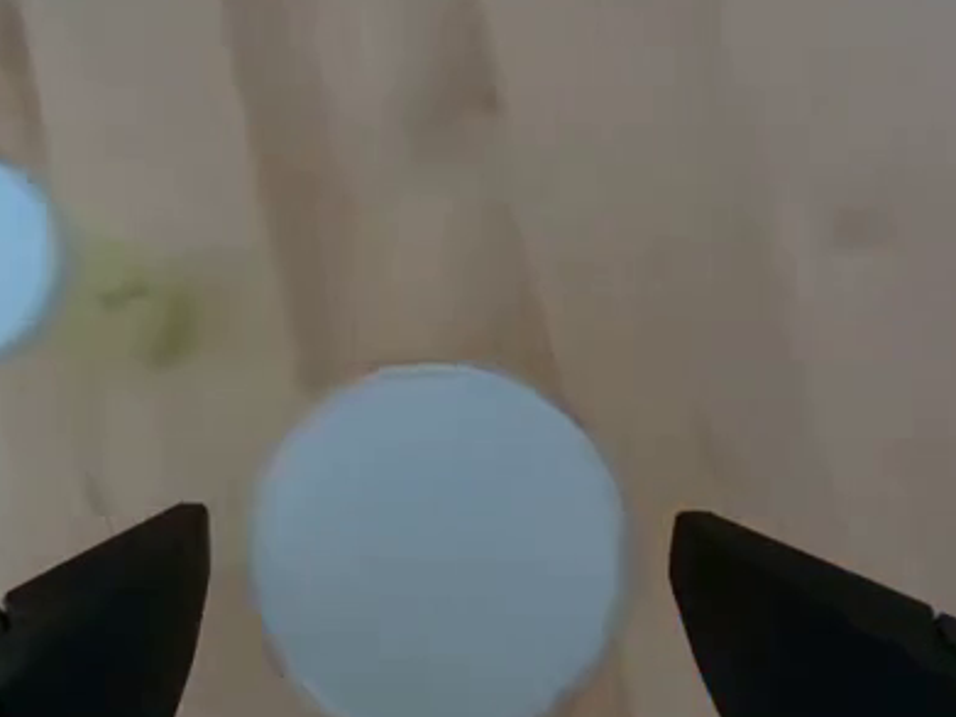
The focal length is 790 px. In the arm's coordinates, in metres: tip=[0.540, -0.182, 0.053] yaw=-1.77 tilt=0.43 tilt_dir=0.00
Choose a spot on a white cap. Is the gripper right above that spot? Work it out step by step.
White cap: pixel (441, 551)
Going straight down, the gripper lands at: (458, 554)
Error right in the image ≈ -0.002 m
Error up in the image ≈ 0.002 m
Image right, in the arm's axes = (cos(yaw), sin(yaw)) = (cos(-1.77), sin(-1.77)) = (-0.198, -0.980)
Image up, in the arm's axes = (-sin(yaw), cos(yaw)) = (0.980, -0.198)
Move = error right × image right + error up × image up = -0.002 × (-0.198, -0.980) + 0.002 × (0.980, -0.198) = (0.002, 0.002) m
Goal = tip + move = (0.540, -0.182) + (0.002, 0.002) = (0.542, -0.180) m
Length of the move = √(0.002² + 0.002²) = 0.003 m
Lined up (within 0.02 m)? 0.003 < 0.02, so yes
